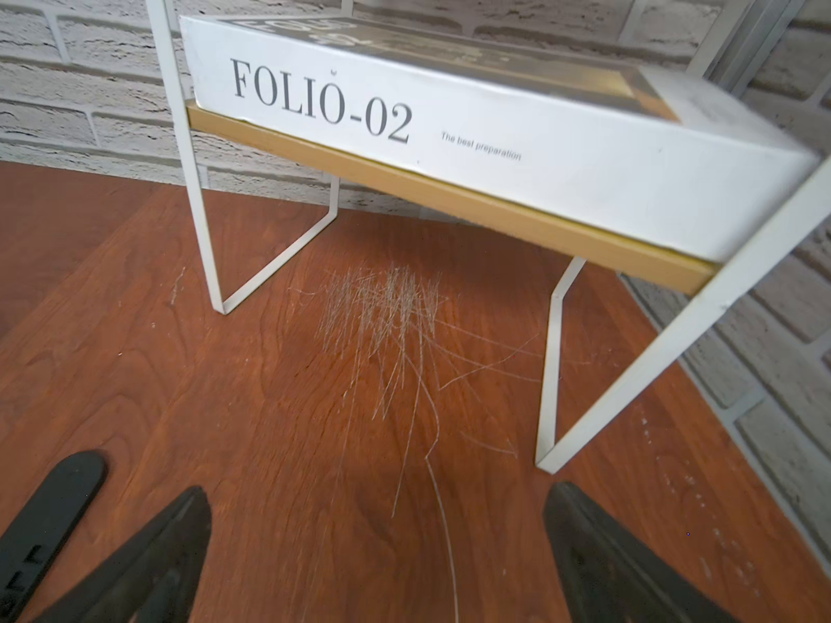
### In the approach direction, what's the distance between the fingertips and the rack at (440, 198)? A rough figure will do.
0.12 m

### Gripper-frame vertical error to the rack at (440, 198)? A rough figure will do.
0.05 m up

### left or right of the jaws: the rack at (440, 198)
right

